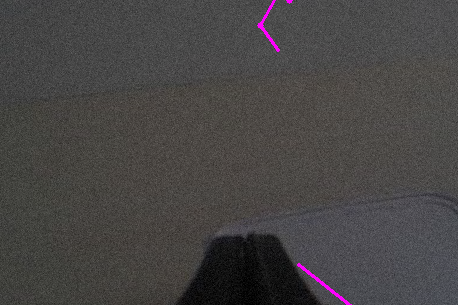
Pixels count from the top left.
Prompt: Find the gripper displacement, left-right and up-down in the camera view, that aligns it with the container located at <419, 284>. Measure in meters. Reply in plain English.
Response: To center the container located at <419, 284> on the tool axis, the gripper moves 0.096 meters to the right and 0.122 meters down.

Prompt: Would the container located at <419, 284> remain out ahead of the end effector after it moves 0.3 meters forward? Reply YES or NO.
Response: NO

